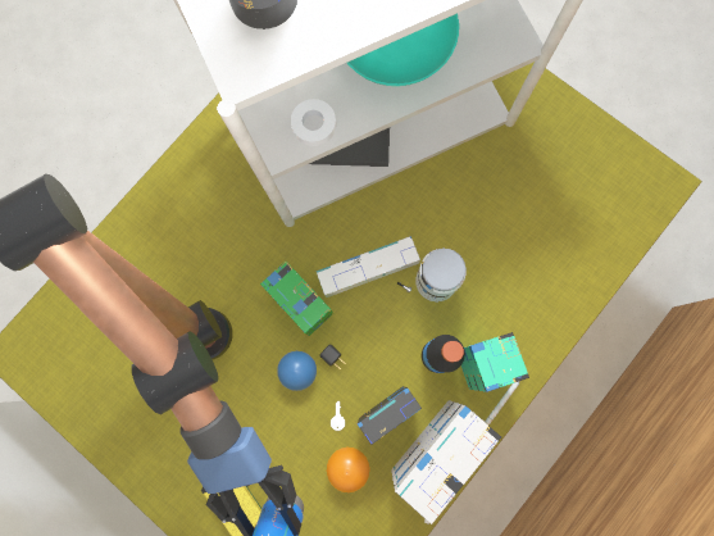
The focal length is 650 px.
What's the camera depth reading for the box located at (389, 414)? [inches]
39.5 in.

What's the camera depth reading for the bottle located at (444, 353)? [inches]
37.2 in.

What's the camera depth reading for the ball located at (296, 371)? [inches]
43.6 in.

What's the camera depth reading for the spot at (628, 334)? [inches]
71.4 in.

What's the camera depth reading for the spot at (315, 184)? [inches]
47.8 in.

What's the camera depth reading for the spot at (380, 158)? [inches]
47.9 in.

